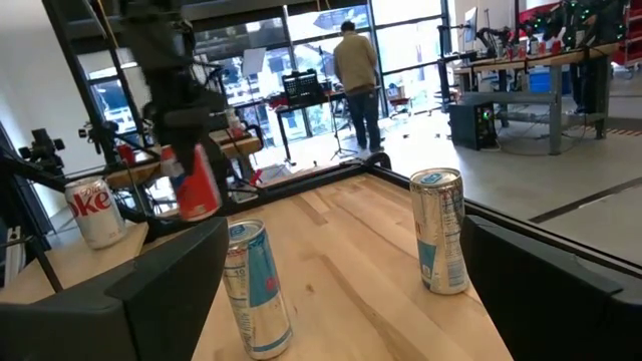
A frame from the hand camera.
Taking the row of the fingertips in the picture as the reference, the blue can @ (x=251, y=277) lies below it.
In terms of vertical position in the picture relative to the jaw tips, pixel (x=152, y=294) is further down.
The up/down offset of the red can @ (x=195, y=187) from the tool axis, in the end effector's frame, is 128 millimeters down.
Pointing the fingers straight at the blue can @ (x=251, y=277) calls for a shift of 73 millimeters to the left and 128 millimeters down.
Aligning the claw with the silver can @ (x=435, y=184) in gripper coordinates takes 104 millimeters to the right and 61 millimeters down.
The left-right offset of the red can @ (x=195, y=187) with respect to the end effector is 204 millimeters to the left.
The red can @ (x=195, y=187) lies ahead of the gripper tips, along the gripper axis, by 370 millimeters.
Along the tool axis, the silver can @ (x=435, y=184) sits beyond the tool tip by 209 millimeters.
